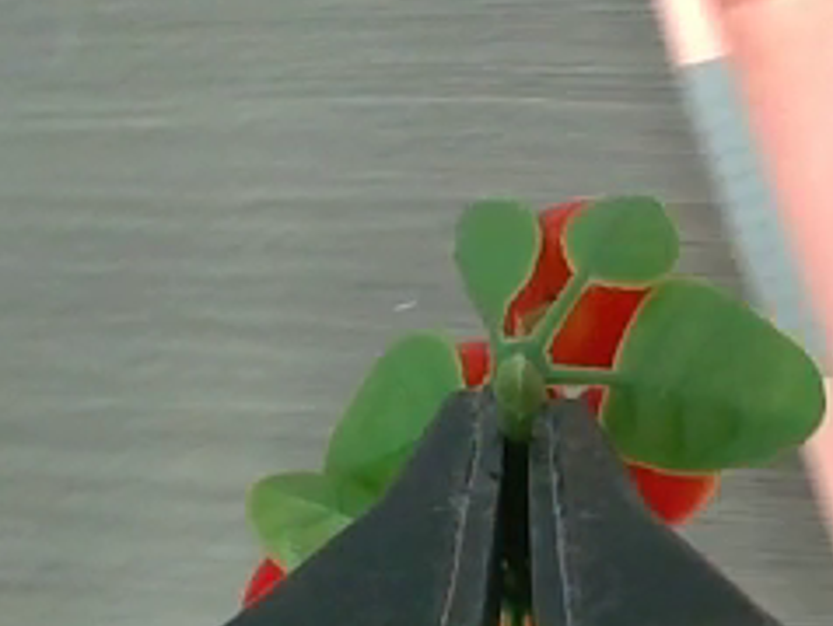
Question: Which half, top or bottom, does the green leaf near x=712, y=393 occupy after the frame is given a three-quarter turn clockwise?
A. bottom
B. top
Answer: B

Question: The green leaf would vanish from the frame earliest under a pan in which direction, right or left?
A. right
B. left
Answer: B

